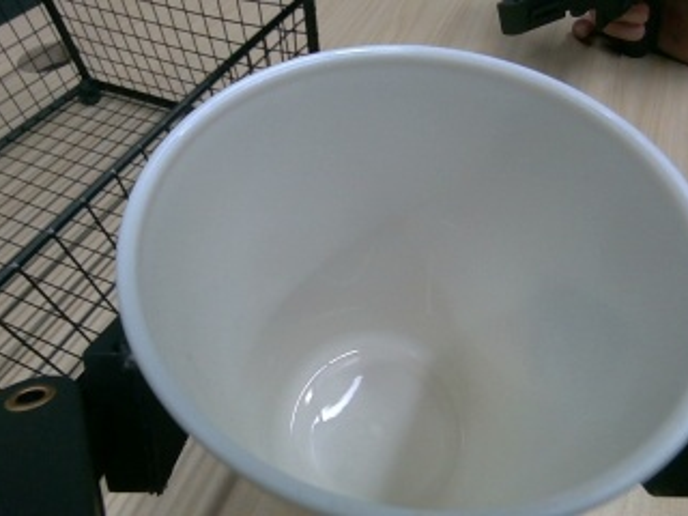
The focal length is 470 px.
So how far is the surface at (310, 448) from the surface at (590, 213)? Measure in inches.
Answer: ~3.6 inches
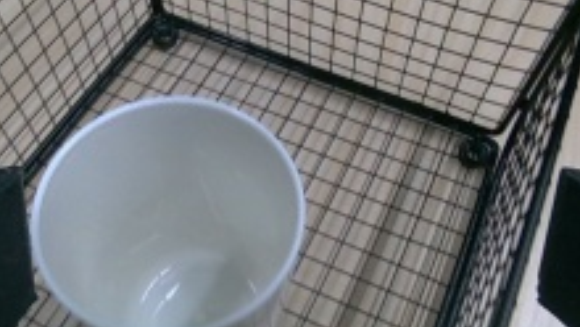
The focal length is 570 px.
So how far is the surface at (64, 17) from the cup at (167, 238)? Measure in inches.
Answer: ~7.1 inches
